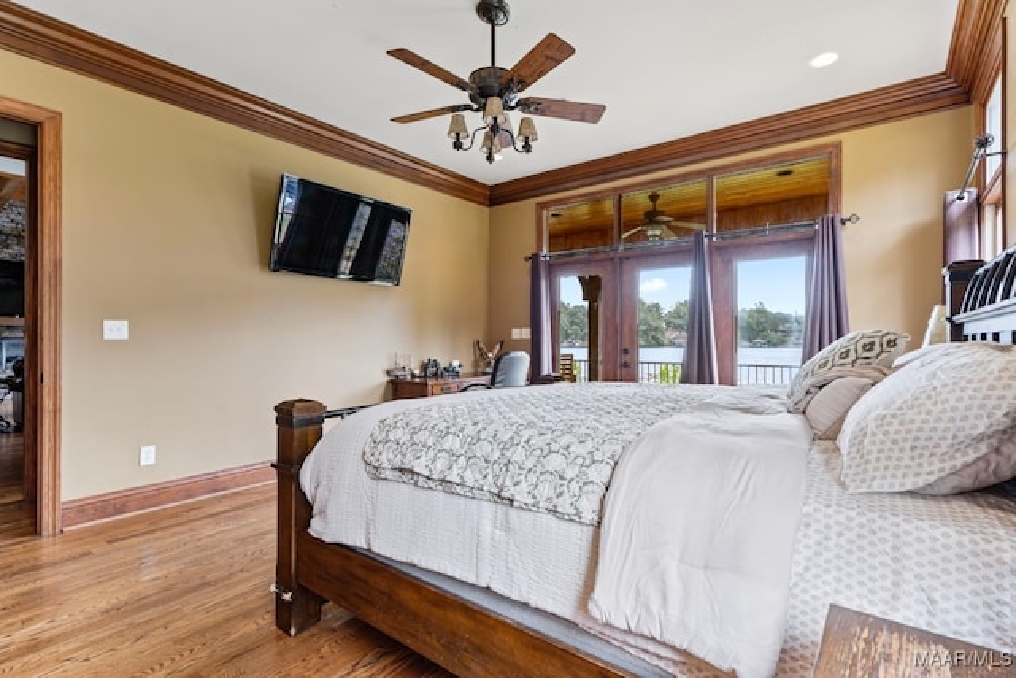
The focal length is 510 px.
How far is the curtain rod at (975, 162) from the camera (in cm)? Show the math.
Edges: (1002, 149), (956, 201)
Real size: about 33.9 cm
Size in the image = sqrt((1002 - 956)^2 + (201 - 149)^2) = 69 px
Depth = focal length * real size / size in the image = 510 * 33.9 / 69 = 250.6 cm
